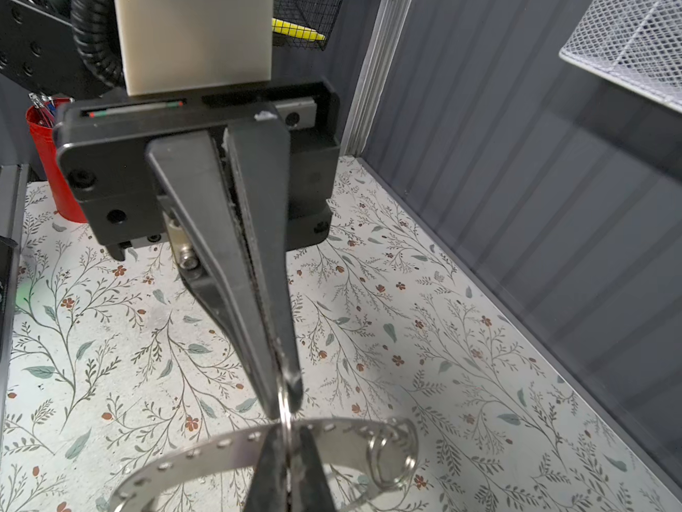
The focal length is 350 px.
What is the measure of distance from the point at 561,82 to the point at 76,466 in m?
0.76

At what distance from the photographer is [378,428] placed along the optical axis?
0.10 metres

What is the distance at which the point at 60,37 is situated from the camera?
0.486ft

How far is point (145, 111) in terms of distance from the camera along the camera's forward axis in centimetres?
10.8

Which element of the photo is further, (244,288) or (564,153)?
(564,153)

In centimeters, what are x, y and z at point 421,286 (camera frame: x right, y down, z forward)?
(13.4, 5.0, 64.1)

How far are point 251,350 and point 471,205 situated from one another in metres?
0.69

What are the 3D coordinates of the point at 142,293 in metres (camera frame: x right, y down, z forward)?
(-0.287, 0.050, 0.467)

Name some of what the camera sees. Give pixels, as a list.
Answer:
- keyring (188,457)

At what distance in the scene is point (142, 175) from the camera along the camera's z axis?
0.11 metres

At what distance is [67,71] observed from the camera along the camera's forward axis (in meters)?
0.16

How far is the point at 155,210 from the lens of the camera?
5.08 inches

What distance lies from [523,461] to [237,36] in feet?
1.76

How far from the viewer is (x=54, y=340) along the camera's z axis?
1.267 feet

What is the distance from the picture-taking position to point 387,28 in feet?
2.54

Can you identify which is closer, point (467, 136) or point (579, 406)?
point (579, 406)

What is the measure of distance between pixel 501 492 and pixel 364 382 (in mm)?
184

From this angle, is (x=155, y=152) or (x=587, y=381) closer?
(x=155, y=152)
